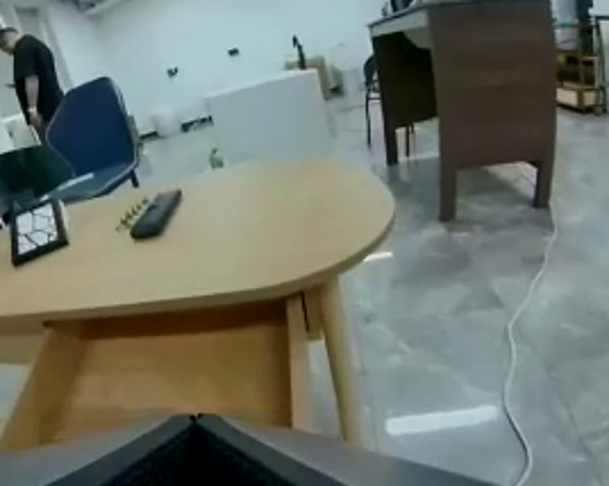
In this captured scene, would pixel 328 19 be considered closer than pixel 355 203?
No

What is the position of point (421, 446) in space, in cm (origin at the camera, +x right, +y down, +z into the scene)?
(23.6, 37.0, 60.1)

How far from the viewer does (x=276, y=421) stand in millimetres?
332

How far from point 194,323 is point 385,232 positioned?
0.270 meters

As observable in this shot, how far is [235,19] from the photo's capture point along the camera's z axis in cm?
462.3

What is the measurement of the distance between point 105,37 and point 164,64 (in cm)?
115.3

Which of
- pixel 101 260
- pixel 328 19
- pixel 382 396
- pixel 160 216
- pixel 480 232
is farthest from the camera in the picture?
pixel 328 19

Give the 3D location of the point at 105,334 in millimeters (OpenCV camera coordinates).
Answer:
(-283, 139, 429)

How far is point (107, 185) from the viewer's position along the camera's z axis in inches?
42.44

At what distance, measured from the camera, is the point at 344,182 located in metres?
0.551

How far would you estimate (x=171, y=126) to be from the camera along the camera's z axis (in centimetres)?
501.3

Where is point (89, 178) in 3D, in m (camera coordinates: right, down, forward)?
(-0.852, -0.274, 1.177)

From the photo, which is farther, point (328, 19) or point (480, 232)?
point (328, 19)

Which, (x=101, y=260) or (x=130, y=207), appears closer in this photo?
(x=101, y=260)

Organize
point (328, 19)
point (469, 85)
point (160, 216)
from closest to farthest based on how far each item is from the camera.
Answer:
point (160, 216) → point (469, 85) → point (328, 19)

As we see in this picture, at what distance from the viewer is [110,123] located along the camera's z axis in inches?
47.71

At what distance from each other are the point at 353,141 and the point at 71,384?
2.513m

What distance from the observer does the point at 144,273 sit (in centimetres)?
38.2

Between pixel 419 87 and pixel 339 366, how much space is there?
65.64 inches

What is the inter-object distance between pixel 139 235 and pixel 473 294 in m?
0.882

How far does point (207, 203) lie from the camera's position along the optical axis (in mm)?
567

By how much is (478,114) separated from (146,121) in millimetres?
5439

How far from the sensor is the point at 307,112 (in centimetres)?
219.0
